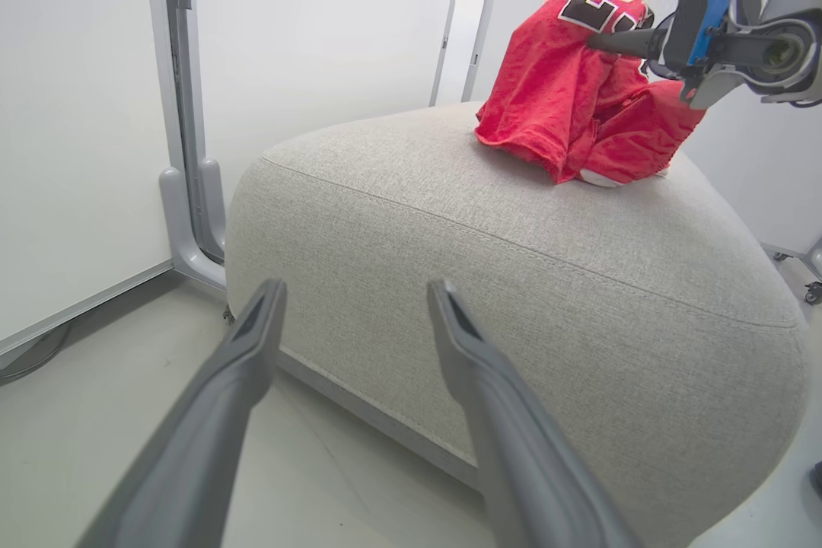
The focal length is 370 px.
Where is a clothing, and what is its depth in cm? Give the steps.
Pixel: (567, 98)
Edge pixels: (509, 43), (687, 138)
Size in pixels = √((687 - 509)² + (138 - 43)²) = 202 px
Actual size ≈ 18.2 cm
Depth = focal length × actual size / size in pixels = 370 × 18.2 / 202 = 33.3 cm
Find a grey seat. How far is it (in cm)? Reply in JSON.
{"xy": [490, 252], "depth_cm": 29.2}
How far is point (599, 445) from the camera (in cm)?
27.9
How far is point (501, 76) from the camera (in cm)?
37.3
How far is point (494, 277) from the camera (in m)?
0.289
